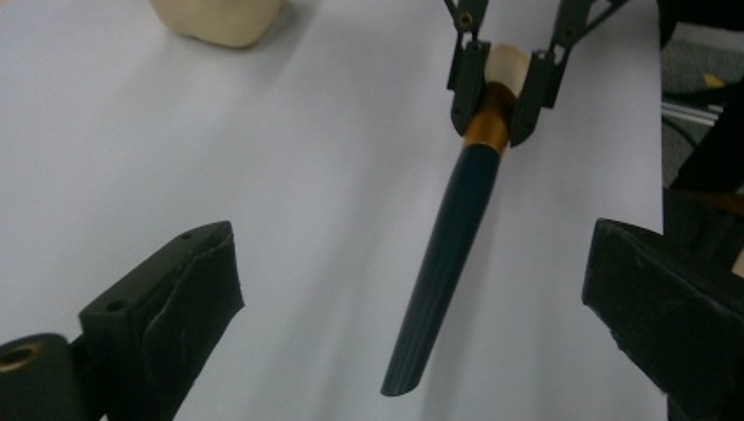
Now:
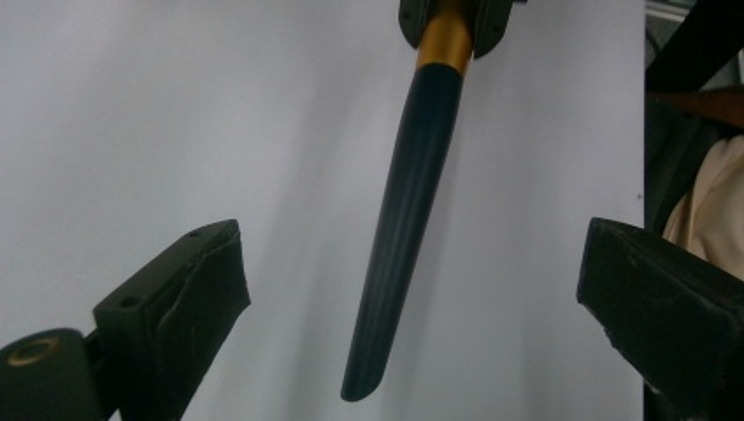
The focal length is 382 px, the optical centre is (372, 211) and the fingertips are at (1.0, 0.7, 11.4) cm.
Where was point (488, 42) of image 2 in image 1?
[522, 135]
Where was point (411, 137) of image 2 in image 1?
[456, 192]
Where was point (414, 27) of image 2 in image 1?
[462, 119]
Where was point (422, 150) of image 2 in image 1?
[465, 202]
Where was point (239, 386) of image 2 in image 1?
[274, 409]
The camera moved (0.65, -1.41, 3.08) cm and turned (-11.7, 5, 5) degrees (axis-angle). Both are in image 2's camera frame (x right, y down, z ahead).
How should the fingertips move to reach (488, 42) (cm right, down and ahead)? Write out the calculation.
Same point in image 1: (522, 135)
Lens distortion: small
Without the rotation = (522, 135) rotated by (11.7, -5, -5) degrees = (482, 41)
Disparity in x = 482 − 488 = -6 px, too small to triangulate
Depth ≈ 13.2 cm
Right of the camera = (x − centre x) × depth ÷ focal length = (488 − 372) × 13.2 ÷ 382 = 4.0 cm
Down from the camera = (y − centre y) × depth ÷ focal length = (42 − 211) × 13.2 ÷ 382 = -5.8 cm
Offset = (right, down, depth) − fingertips = (4.0, -5.8, 13.2) − (1.0, 0.7, 11.4) = (3.0, -6.5, 1.8) cm
Between the fingers? no
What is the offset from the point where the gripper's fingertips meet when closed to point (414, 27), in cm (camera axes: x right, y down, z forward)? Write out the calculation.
Same point in image 1: (462, 119)
Lens distortion: small
Without the rotation = (462, 119) rotated by (11.7, -5, -5) degrees = (420, 27)
Disparity in x = 420 − 414 = 6 px, too small to triangulate
Depth ≈ 13.3 cm
Right of the camera = (x − centre x) × depth ÷ focal length = (414 − 372) × 13.3 ÷ 382 = 1.5 cm
Down from the camera = (y − centre y) × depth ÷ focal length = (27 − 211) × 13.3 ÷ 382 = -6.4 cm
Offset = (right, down, depth) − fingertips = (1.5, -6.4, 13.3) − (1.0, 0.7, 11.4) = (0.5, -7.1, 1.9) cm
Between the fingers? no
